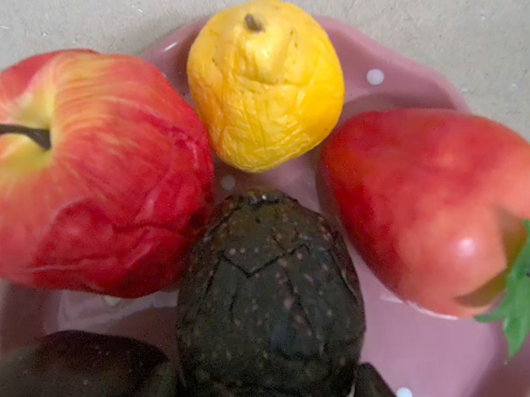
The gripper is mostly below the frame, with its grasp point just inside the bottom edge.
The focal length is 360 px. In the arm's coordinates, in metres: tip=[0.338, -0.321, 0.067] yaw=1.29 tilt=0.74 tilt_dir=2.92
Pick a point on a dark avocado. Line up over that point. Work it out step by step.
Dark avocado: pixel (270, 326)
Spot straight below the gripper: (263, 385)
Offset right in the image ≈ 0.003 m
Offset up in the image ≈ 0.015 m
Image right, in the arm's axes = (cos(yaw), sin(yaw)) = (cos(1.29), sin(1.29)) = (0.277, 0.961)
Image up, in the arm's axes = (-sin(yaw), cos(yaw)) = (-0.961, 0.277)
Move = offset right × image right + offset up × image up = 0.003 × (0.277, 0.961) + 0.015 × (-0.961, 0.277) = (-0.014, 0.007) m
New position = tip + move = (0.338, -0.321) + (-0.014, 0.007) = (0.324, -0.314) m
Distance to move = √((-0.014)² + 0.007²) = 0.016 m
Lined up before moving (within 0.02 m)? 0.016 < 0.02, so yes
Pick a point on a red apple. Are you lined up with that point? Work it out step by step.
Red apple: pixel (80, 199)
Spot straight below the gripper: (263, 385)
Offset right in the image ≈ -0.041 m
Offset up in the image ≈ 0.042 m
Image right, in the arm's axes = (cos(yaw), sin(yaw)) = (cos(1.29), sin(1.29)) = (0.277, 0.961)
Image up, in the arm's axes = (-sin(yaw), cos(yaw)) = (-0.961, 0.277)
Move = offset right × image right + offset up × image up = -0.041 × (0.277, 0.961) + 0.042 × (-0.961, 0.277) = (-0.052, -0.028) m
New position = tip + move = (0.338, -0.321) + (-0.052, -0.028) = (0.286, -0.349) m
Distance to move = √((-0.052)² + (-0.028)²) = 0.059 m
Lined up (within 0.02 m)? 0.059 ≥ 0.02, so no
